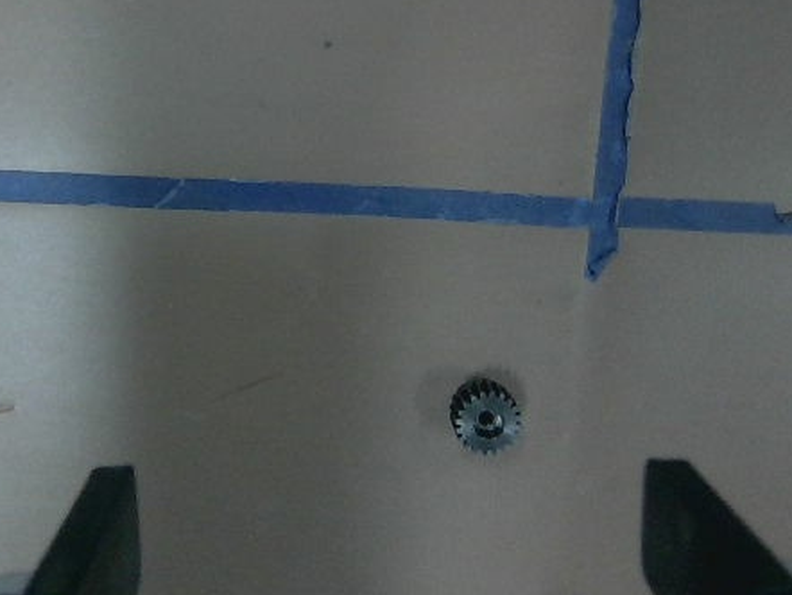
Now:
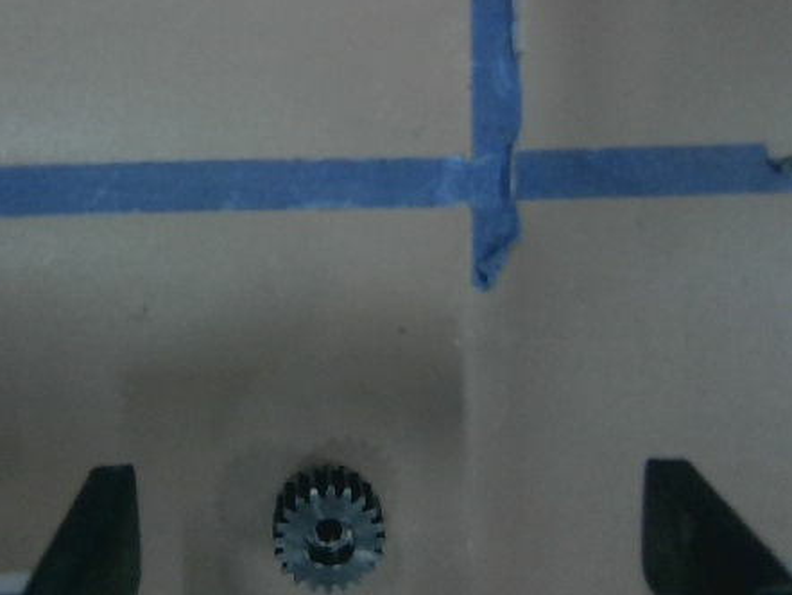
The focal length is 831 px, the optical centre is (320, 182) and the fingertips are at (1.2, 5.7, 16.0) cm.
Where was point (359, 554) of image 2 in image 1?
[506, 432]
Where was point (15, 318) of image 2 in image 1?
[306, 274]
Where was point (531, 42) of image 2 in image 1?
[636, 131]
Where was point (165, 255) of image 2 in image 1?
[400, 243]
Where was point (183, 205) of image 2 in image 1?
[414, 214]
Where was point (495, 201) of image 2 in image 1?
[604, 226]
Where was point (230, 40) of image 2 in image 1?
[452, 117]
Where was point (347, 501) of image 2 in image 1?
[501, 400]
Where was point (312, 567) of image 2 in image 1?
[476, 438]
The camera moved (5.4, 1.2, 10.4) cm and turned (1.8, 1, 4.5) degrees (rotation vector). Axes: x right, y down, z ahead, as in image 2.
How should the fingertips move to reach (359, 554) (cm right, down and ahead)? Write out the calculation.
Match in image 1: (506, 432)
Lens distortion: small
Without the rotation = (506, 432) rotated by (-1.8, -1, -4.5) degrees = (513, 445)
Parallax in x = 513 - 359 = 154 px
Pixels from centre = 513 - 320 = 193 px
Depth = (focal length * move right - pixels from centre * move ahead) / parallax = (831 * 5.4 - 193 * 10.4) / 154 = (4487.4 - 2007.2) / 154 = 2480.2 / 154 = 16.1 cm
Right of the camera = (x - centre x) * depth / focal length = (359 - 320) * 16.1 / 831 = 0.8 cm
Down from the camera = (y - centre y) * depth / focal length = (554 - 182) * 16.1 / 831 = 7.2 cm
From the fingertips = (right, down, depth) - fingertips = (0.8, 7.2, 16.1) - (1.2, 5.7, 16.0) = (-0.4, 1.5, 0.1) cm
Between the fingers? maybe
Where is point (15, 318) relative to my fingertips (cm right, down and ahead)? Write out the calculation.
Match in image 1: (306, 274)
Lens distortion: small
Without the rotation = (306, 274) rotated by (-1.8, -1, -4.5) degrees = (300, 302)
Parallax in x = 300 - 15 = 285 px
Pixels from centre = 300 - 320 = -20 px
Depth = (focal length * move right - pixels from centre * move ahead) / parallax = (831 * 5.4 - (-20) * 10.4) / 285 = (4487.4 - (-208)) / 285 = 4695.4 / 285 = 16.5 cm
Right of the camera = (x - centre x) * depth / focal length = (15 - 320) * 16.5 / 831 = -6.1 cm
Down from the camera = (y - centre y) * depth / focal length = (318 - 182) * 16.5 / 831 = 2.7 cm
From the fingertips = (right, down, depth) - fingertips = (-6.1, 2.7, 16.5) - (1.2, 5.7, 16.0) = (-7.3, -3.0, 0.5) cm
Between the fingers? no
